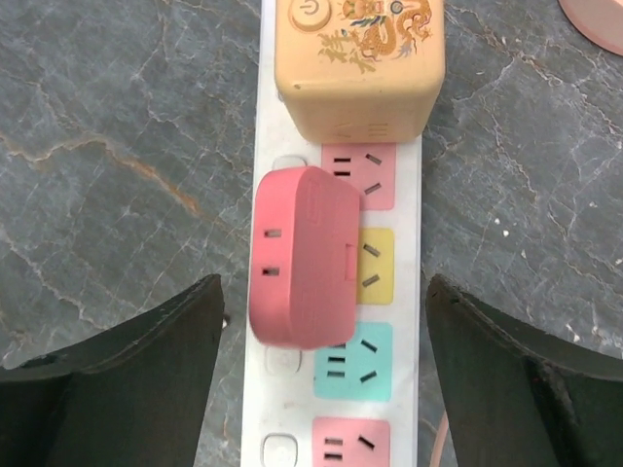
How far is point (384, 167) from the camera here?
7.45 inches

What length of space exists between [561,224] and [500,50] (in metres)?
0.10

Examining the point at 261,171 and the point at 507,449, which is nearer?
the point at 507,449

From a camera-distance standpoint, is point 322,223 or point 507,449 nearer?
point 507,449

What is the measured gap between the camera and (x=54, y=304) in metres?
0.24

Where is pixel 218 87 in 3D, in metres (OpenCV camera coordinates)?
(-0.052, -0.082, 0.238)

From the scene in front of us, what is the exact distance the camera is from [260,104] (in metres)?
0.20

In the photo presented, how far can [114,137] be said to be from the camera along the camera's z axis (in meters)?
0.24

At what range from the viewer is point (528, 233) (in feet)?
0.68

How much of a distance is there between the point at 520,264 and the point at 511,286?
0.01m

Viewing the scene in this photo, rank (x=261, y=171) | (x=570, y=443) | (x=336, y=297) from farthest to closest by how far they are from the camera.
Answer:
1. (x=261, y=171)
2. (x=336, y=297)
3. (x=570, y=443)

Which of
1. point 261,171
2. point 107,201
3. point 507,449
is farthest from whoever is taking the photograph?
point 107,201

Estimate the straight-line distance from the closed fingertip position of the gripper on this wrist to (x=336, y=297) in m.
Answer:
0.01

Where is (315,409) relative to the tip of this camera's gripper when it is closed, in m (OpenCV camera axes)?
(-0.003, 0.060, 0.035)

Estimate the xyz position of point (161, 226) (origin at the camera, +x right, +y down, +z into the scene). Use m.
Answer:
(-0.083, -0.004, 0.235)

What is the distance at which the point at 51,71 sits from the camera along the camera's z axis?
254mm

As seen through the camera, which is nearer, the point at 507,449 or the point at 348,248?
the point at 507,449

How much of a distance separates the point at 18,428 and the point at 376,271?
5.76 inches

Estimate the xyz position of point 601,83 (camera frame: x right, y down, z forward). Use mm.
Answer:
(148, -77, 208)

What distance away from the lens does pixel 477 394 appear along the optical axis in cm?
9.6

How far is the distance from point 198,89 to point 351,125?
0.12m

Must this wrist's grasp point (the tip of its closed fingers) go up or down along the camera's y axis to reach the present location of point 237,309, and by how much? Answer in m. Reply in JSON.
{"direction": "down", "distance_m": 0.023}

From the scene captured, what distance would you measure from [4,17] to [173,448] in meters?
0.29

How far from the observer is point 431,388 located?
20.7cm

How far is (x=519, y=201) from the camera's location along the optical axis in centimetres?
20.9

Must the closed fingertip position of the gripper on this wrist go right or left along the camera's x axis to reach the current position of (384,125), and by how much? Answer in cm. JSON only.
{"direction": "right", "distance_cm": 2.4}

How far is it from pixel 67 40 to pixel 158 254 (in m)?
0.14
